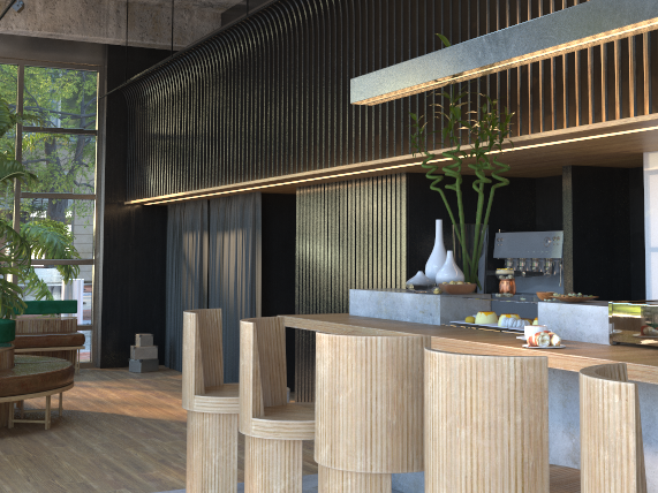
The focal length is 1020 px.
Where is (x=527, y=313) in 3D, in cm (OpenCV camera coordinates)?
(88, 30, 454)

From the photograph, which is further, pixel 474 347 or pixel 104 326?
pixel 104 326

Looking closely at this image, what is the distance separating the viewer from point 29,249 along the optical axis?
30.3 feet

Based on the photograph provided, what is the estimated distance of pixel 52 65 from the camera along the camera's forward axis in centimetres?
1278

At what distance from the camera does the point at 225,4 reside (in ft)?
40.6

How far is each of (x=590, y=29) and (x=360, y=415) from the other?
1836 millimetres

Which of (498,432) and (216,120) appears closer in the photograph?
(498,432)

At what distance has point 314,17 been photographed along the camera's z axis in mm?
8008

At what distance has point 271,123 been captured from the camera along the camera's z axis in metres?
8.83

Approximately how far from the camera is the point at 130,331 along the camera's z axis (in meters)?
13.0

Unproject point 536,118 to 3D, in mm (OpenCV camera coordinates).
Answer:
(1125, -697, 5471)

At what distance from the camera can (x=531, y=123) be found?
5464 mm

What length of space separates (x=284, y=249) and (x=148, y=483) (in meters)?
4.38

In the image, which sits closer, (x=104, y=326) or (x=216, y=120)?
(x=216, y=120)

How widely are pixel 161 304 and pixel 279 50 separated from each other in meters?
5.43

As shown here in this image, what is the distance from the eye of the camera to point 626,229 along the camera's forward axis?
7.24 metres

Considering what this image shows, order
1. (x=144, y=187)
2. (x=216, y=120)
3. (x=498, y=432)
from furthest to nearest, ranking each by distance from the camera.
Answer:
(x=144, y=187), (x=216, y=120), (x=498, y=432)

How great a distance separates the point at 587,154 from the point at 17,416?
5.56m

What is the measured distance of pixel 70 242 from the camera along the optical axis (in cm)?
1294

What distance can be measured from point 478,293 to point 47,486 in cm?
292

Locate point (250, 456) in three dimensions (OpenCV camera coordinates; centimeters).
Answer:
(-33, 90, 450)

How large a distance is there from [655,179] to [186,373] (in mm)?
2986

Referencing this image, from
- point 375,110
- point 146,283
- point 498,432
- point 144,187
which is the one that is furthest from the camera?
point 146,283
